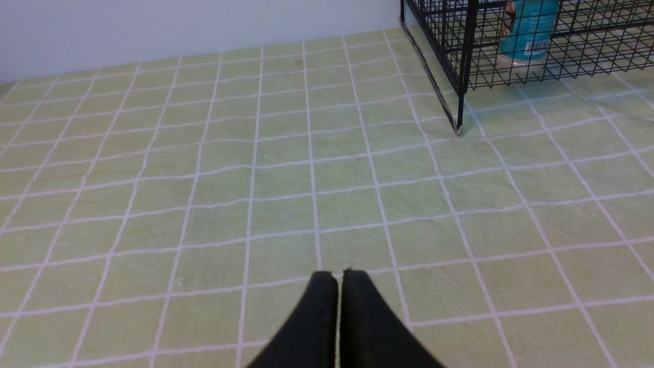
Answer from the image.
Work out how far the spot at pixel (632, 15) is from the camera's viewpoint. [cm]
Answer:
50.6 cm from the camera.
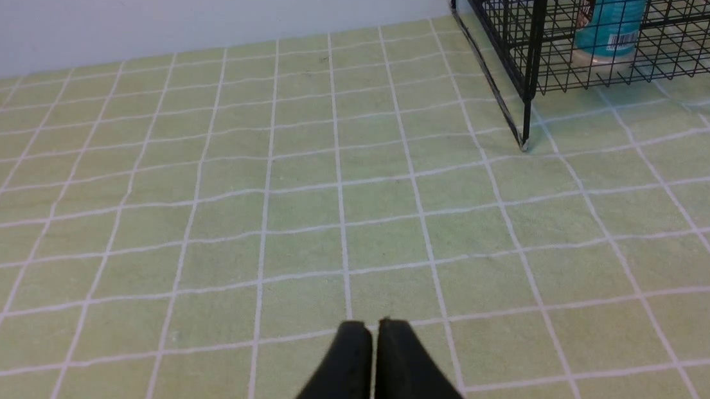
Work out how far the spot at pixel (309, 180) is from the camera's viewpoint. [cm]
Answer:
38.6 cm from the camera.
